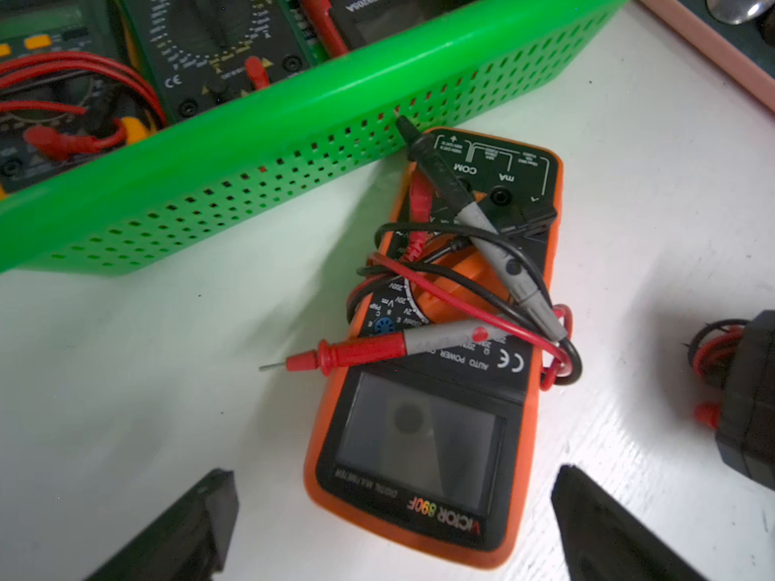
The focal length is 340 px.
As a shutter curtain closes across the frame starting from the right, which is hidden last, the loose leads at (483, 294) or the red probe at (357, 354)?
the red probe
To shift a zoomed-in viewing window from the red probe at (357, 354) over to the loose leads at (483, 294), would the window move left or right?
right
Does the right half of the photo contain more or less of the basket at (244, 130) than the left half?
less
